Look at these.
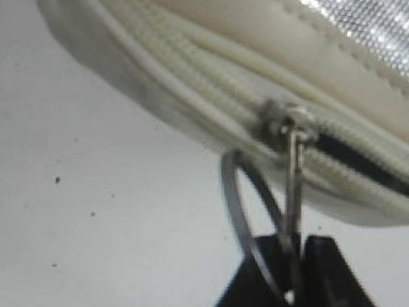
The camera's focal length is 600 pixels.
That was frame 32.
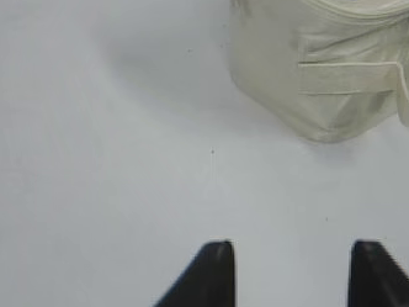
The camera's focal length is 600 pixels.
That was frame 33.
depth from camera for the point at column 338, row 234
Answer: About 41.8 cm from the camera.
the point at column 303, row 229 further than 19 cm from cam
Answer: yes
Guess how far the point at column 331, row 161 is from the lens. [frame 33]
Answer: Approximately 46.0 cm.
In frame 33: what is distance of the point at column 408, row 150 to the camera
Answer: Estimated at 46.6 cm.
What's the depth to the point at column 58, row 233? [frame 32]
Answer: Approximately 24.1 cm.
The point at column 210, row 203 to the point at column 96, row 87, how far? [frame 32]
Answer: Best guess: 6.5 cm.
